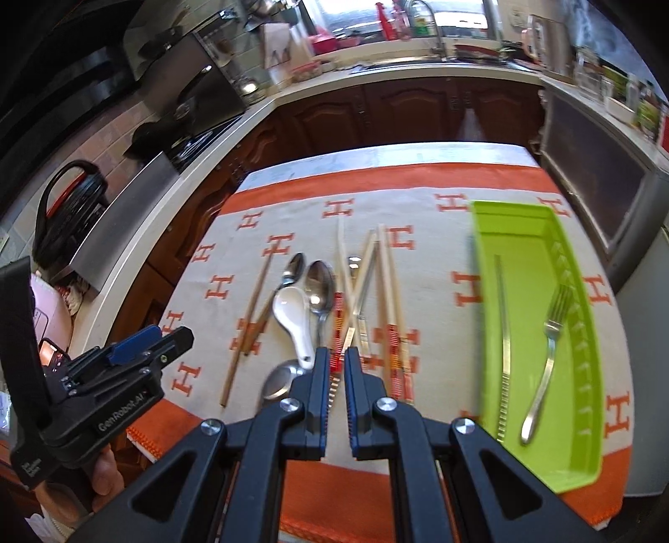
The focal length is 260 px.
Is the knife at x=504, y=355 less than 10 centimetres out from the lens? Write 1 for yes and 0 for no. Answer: 0
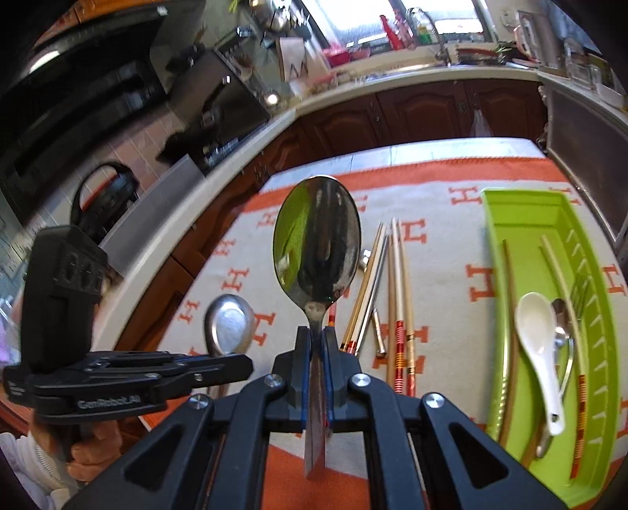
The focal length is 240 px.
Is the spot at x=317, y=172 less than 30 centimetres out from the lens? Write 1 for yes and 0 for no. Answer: 0
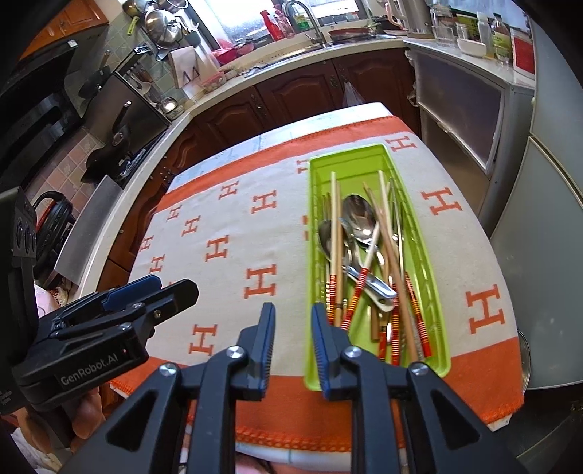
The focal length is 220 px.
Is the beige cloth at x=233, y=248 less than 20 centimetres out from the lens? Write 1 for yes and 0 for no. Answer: 0
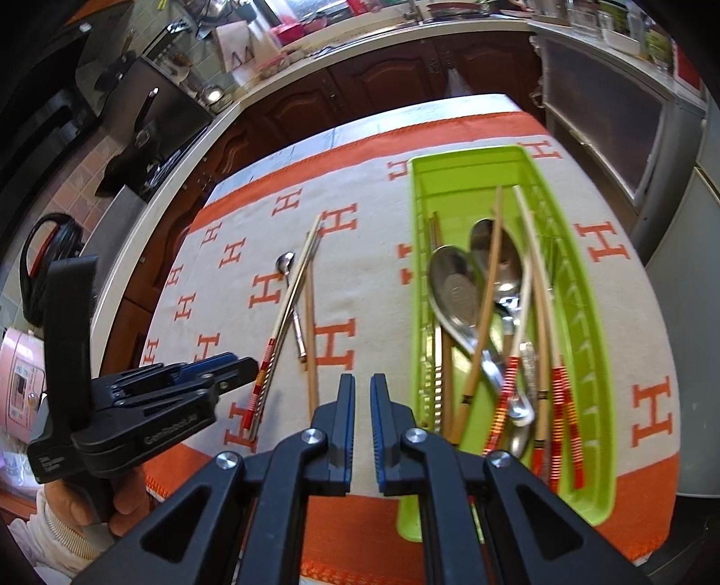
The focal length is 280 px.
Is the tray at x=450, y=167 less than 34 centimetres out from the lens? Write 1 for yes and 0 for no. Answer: 1
